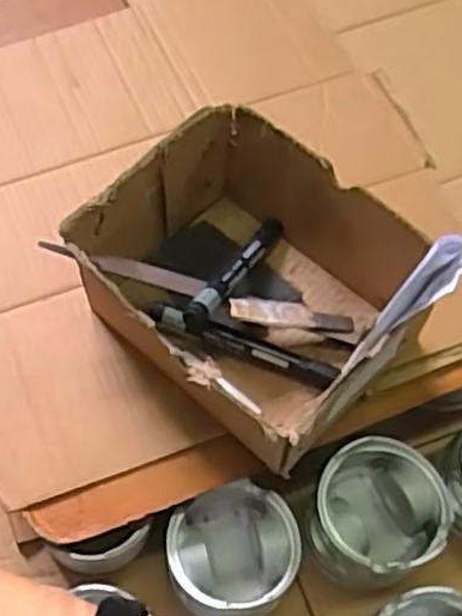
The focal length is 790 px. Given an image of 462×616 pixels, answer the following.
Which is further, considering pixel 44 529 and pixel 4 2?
pixel 4 2

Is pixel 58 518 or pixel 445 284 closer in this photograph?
pixel 445 284

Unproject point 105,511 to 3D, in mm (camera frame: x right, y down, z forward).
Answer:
(-84, 137, 521)

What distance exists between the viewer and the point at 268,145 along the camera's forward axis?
1.933 ft

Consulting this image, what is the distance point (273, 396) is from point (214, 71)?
0.33 m

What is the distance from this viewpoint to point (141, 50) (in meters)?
0.75

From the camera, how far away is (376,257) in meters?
0.57

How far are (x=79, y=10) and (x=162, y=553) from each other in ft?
1.69

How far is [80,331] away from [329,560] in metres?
0.25

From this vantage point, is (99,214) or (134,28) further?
(134,28)

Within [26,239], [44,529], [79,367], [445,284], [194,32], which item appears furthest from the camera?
[194,32]

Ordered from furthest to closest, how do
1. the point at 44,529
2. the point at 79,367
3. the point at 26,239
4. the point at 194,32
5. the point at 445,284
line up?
the point at 194,32 > the point at 26,239 > the point at 79,367 > the point at 44,529 > the point at 445,284

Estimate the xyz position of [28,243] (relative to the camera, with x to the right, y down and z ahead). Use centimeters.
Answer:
(-16.3, -5.2, 63.3)

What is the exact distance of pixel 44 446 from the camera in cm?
53.2

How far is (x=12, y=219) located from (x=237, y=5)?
310mm

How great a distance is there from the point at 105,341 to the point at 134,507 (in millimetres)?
129

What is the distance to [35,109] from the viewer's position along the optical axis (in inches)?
27.66

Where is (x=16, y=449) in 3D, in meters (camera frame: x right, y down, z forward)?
(-0.148, 0.097, 0.530)

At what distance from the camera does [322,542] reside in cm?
57.3

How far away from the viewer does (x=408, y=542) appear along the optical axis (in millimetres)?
591

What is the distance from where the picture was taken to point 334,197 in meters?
0.57

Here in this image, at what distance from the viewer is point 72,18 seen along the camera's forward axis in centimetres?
76.3

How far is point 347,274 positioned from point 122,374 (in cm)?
18.2
